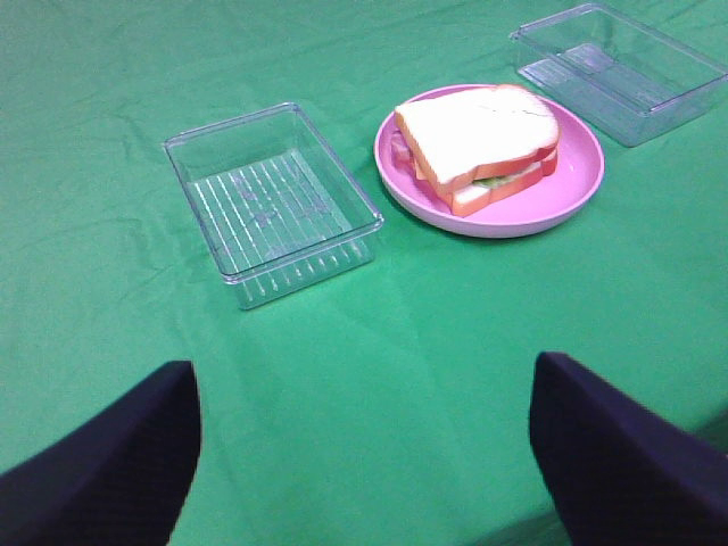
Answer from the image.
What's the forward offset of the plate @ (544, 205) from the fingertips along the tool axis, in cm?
approx. 38.9cm

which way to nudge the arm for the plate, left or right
right

